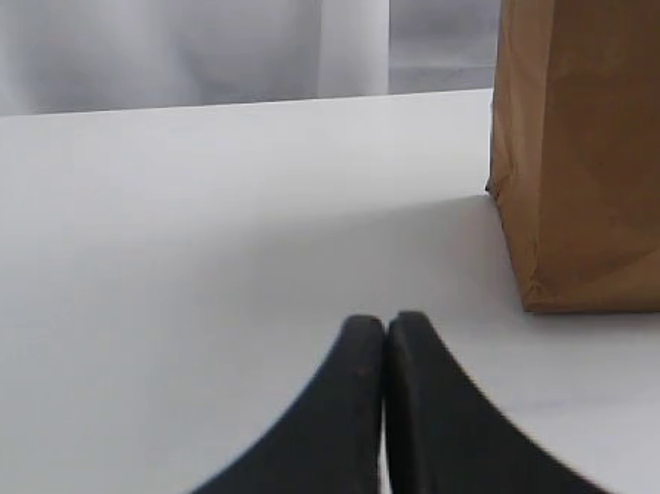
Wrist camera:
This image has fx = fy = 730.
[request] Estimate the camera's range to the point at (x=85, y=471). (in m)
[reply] The depth of the point at (x=85, y=471) is 0.338 metres.
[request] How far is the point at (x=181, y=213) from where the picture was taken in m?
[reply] The point at (x=181, y=213) lies at roughly 0.508 metres from the camera.
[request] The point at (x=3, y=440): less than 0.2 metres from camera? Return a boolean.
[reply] false
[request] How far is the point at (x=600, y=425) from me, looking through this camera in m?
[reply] The range from the camera to the point at (x=600, y=425) is 0.332 metres.
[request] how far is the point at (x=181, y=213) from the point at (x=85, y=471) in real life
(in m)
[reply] Going straight from the point at (x=85, y=471) to the point at (x=181, y=213) covers 0.208 metres.
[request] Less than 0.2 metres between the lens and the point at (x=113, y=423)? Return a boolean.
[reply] false
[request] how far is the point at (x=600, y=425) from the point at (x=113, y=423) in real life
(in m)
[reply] A string stretched from the point at (x=113, y=423) to the point at (x=600, y=425) would measure 0.226 metres.
